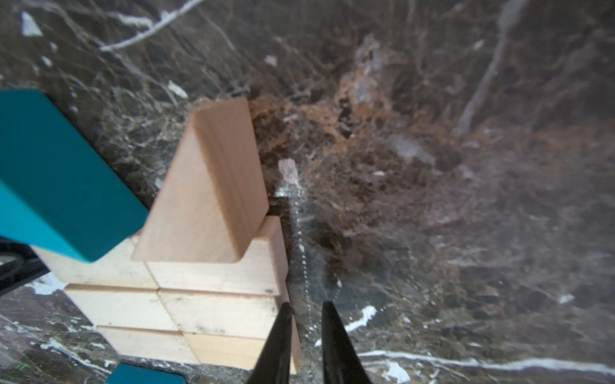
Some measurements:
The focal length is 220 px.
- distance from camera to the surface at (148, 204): 0.098 meters
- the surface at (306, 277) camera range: 0.105 meters
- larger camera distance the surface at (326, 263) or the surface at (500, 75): The surface at (326, 263)
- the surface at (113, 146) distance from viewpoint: 0.087 meters
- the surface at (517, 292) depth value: 0.091 meters
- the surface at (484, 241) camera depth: 0.082 meters
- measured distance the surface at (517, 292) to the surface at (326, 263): 0.081 meters
